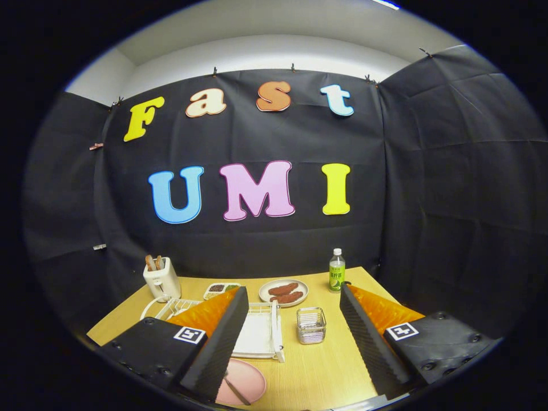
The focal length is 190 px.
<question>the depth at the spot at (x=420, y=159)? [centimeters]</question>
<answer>Its depth is about 72.4 centimeters.</answer>
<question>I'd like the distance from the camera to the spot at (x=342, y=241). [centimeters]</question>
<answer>Looks like 95.4 centimeters.</answer>
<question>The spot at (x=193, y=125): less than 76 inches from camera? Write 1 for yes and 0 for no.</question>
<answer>1</answer>
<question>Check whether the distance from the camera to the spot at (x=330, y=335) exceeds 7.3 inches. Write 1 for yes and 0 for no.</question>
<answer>1</answer>
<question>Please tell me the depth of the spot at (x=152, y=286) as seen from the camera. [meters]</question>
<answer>About 0.557 meters.</answer>
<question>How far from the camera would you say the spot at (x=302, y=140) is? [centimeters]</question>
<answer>Its depth is about 89.7 centimeters.</answer>
